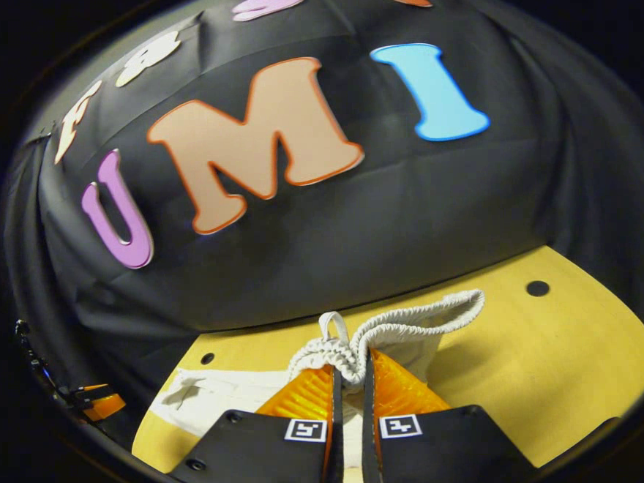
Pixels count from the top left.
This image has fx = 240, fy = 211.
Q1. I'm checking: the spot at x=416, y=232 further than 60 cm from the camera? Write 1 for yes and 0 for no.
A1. 0

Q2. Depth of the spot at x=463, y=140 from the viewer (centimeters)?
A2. 27.1 cm.

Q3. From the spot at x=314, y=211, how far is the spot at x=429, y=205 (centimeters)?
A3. 17.0 cm.

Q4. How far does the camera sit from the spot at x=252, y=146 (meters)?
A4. 0.301 m.

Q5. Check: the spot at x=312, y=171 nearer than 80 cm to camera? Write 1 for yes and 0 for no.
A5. 1

